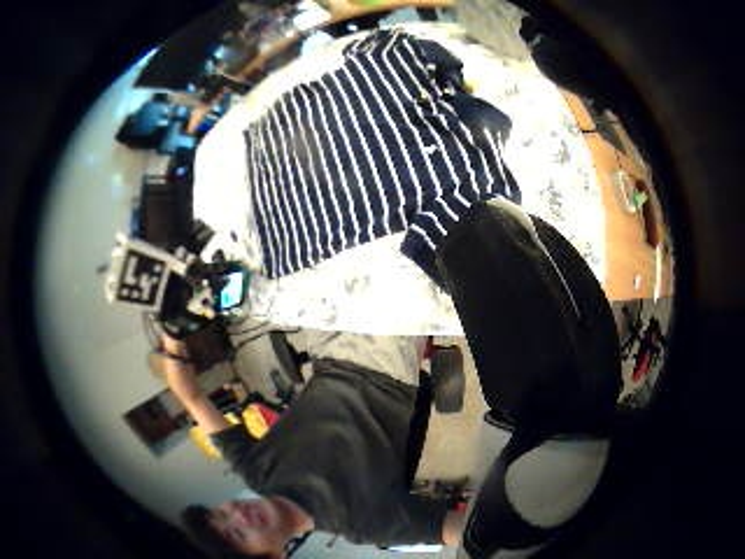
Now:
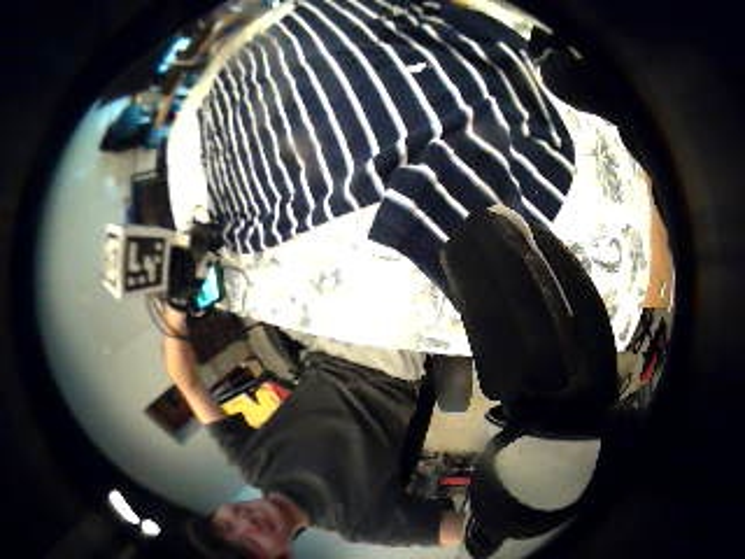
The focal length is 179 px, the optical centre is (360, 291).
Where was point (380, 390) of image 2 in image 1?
[383, 390]
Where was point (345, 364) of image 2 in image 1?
[352, 366]
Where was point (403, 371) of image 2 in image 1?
[404, 373]
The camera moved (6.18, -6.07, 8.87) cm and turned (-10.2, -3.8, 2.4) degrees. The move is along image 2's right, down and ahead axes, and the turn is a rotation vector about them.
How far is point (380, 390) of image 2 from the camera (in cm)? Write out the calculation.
In image 1: (383, 390)
Lens distortion: small
Without the rotation = (383, 390) rotated by (10.2, 3.8, -2.4) degrees = (396, 351)
Disparity in y = 351 - 390 = -39 px
Pixels from centre = 351 - 291 = 60 px
Depth = (focal length · move down - pixels from centre · move ahead) / disparity = (179 · (-6.07) - 60 · 8.87) / (-39) = (-1086.53 - 532.2) / (-39) = -1618.73 / (-39) = 41.5 cm
